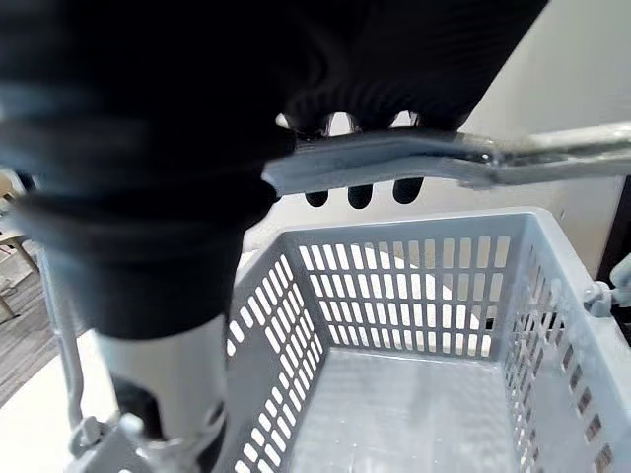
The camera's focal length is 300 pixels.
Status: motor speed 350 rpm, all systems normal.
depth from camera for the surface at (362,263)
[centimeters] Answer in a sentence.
Looking through the camera, the surface at (362,263) is about 32.1cm away.
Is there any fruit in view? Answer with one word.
No
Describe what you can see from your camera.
An empty grey plastic basket with slotted sides stands on a white surface, with a grey bar crossing above it. A large, blurry black and white part fills much of the left and top of the view. A pale wall is behind the basket, and part of a grey floor shows at the far left.
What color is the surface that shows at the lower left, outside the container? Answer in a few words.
A white surface.
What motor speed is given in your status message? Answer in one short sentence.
The motor speed is 350 rpm.
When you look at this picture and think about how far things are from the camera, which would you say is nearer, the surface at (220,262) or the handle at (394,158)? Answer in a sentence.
In the comparison between the surface at (220,262) and the handle at (394,158), the closer to the camera is the surface at (220,262).
